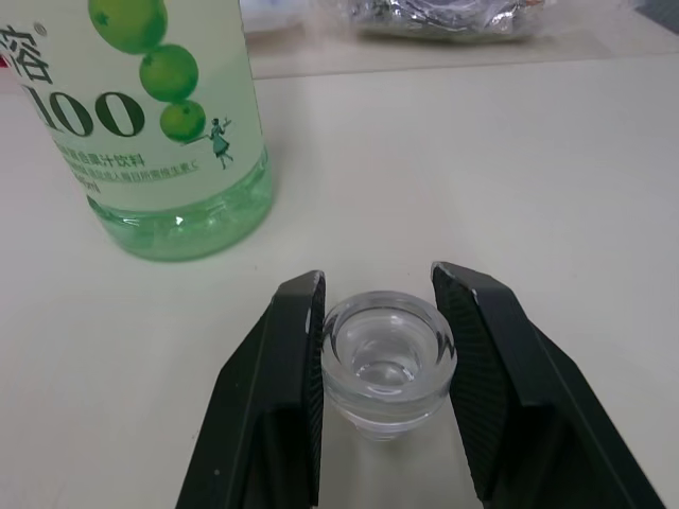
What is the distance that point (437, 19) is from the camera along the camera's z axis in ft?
0.764

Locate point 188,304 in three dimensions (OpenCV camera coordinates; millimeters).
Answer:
(-45, 16, 123)

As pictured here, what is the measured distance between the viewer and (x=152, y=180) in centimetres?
11.7

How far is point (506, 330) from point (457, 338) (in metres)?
0.015

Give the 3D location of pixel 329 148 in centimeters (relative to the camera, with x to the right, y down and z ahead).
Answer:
(-0.5, -4.3, 17.5)

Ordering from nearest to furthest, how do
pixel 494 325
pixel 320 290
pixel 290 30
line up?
1. pixel 494 325
2. pixel 320 290
3. pixel 290 30

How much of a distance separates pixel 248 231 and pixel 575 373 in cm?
10.8

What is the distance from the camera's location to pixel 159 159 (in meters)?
0.113

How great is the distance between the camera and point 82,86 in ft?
0.320

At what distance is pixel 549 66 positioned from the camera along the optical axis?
8.95 inches

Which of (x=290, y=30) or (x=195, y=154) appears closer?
(x=195, y=154)

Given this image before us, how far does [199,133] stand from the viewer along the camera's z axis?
0.115 meters

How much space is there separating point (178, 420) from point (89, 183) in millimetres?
73

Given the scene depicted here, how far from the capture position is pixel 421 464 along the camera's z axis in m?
0.085

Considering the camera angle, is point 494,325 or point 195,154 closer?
point 494,325

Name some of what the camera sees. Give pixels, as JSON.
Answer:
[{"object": "clear glass stopper", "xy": [388, 360]}]

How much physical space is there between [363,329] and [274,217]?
0.070 meters

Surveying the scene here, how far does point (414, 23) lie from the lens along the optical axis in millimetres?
235
